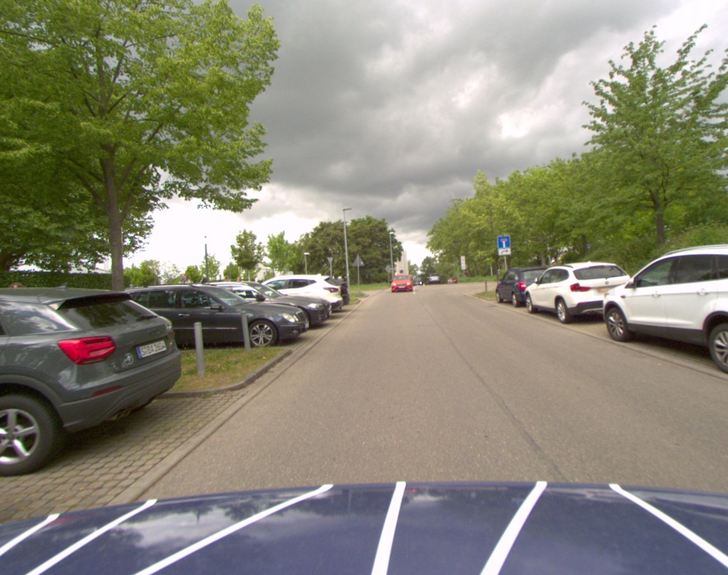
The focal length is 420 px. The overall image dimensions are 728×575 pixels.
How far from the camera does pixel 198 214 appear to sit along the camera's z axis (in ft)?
27.9

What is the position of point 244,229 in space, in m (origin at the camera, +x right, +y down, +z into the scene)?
(-8.84, -4.40, 32.42)

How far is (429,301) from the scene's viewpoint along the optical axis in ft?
73.2

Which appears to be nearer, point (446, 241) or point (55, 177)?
point (55, 177)

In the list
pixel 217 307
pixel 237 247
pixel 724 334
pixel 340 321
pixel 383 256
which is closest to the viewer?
pixel 724 334

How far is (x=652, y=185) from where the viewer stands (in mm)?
14460

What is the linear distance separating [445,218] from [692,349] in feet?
215

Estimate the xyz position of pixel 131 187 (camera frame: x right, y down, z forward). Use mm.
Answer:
(-3912, -1719, 7453)

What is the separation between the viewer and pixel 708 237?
11412mm

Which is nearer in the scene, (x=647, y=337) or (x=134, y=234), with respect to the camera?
(x=647, y=337)

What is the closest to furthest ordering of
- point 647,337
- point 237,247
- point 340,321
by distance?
1. point 647,337
2. point 340,321
3. point 237,247

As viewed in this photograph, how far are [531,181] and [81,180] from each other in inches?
1865

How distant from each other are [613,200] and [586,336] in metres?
7.68

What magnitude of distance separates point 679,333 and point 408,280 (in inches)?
1136

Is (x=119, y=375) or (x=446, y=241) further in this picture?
(x=446, y=241)

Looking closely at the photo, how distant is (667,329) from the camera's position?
6040 mm

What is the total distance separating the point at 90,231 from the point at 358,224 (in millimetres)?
50848

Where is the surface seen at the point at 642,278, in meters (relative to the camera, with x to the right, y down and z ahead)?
(4.84, -0.15, 6.78)

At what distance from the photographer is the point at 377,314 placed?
56.1 ft

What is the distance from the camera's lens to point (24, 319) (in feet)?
12.6

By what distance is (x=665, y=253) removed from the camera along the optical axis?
43.0ft

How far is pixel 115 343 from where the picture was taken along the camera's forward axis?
4104 millimetres

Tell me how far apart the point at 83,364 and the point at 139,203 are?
5330mm
